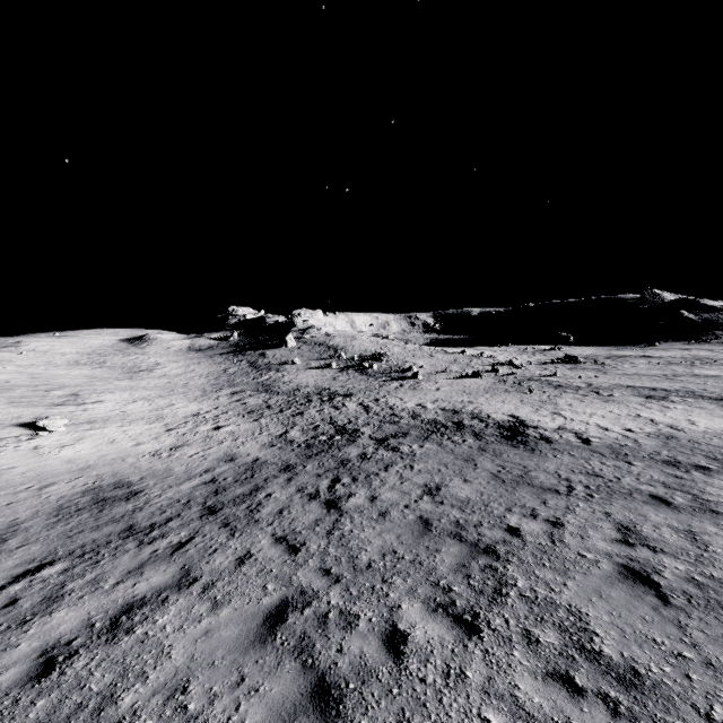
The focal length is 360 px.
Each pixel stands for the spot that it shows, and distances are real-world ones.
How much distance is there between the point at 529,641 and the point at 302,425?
20.9 meters

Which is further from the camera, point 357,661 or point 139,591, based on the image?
point 139,591

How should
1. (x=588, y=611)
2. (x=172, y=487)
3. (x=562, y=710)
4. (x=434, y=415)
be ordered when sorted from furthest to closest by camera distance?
1. (x=434, y=415)
2. (x=172, y=487)
3. (x=588, y=611)
4. (x=562, y=710)

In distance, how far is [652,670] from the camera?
4.12 metres

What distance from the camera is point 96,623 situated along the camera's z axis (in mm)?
5887

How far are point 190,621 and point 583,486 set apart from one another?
10079 millimetres

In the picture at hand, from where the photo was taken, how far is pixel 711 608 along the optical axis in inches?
198

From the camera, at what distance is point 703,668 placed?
409 cm

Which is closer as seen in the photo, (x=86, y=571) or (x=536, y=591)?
(x=536, y=591)

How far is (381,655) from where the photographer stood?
15.2 feet

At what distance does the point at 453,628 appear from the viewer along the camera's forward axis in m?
5.04

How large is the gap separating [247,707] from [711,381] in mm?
45687

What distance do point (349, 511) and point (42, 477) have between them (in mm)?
13937

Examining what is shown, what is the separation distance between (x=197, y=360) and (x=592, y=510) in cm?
7357

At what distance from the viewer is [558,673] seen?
13.7 ft

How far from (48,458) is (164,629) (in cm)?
1701

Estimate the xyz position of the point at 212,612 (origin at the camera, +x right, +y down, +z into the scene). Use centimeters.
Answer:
(-241, 408, 588)

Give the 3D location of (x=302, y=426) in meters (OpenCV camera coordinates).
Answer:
(-3.99, 4.37, 24.34)

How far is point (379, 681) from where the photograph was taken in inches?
166

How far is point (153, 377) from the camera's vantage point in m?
56.1

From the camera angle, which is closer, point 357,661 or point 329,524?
point 357,661

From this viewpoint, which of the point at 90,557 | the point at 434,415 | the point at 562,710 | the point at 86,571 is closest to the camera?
the point at 562,710

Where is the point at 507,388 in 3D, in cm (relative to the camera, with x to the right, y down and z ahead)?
(1424, 258, 3519)
